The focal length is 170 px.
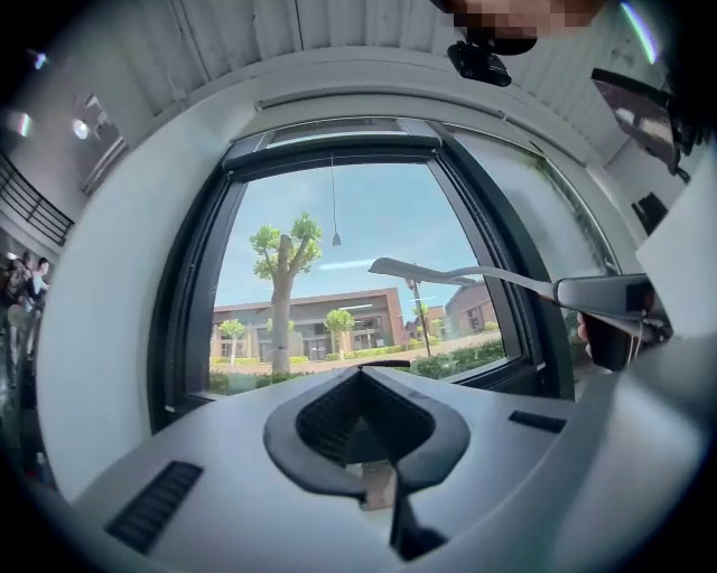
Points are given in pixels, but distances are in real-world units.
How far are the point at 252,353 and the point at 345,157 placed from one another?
2.232ft

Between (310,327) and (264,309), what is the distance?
133mm

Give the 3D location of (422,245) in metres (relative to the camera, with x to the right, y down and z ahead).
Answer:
(0.183, -0.121, 0.459)

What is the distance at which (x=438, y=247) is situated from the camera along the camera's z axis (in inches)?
17.90

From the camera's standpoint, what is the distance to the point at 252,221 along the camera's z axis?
0.503 meters

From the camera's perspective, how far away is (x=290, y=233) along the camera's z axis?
1.568 feet

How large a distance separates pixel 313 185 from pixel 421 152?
0.423 m

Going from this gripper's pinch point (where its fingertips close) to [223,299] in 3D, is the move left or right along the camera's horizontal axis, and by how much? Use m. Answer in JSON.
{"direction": "left", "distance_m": 0.391}

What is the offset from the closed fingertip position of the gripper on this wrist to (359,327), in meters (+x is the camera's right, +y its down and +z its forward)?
(-0.007, 0.038, 0.275)

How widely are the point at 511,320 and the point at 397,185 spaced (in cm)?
54.5

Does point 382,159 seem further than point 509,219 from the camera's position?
Yes

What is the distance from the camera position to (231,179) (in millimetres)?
481

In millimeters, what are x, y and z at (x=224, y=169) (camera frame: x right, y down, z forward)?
(-504, -447, 463)

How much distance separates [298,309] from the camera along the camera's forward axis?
0.400 metres

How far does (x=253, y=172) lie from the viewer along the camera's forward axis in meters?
0.506

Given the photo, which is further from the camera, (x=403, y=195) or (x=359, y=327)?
(x=403, y=195)

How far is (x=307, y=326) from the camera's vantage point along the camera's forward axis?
386 mm

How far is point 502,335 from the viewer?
0.347 metres

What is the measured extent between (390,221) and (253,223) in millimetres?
449

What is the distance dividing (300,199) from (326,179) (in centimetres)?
13.0

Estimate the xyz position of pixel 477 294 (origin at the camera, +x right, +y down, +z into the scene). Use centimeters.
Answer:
(32.0, 1.9, 40.1)

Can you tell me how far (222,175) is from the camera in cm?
46.1

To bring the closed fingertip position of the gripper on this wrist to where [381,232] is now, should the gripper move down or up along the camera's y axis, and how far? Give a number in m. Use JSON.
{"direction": "up", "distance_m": 0.215}

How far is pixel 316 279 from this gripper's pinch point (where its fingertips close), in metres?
0.348
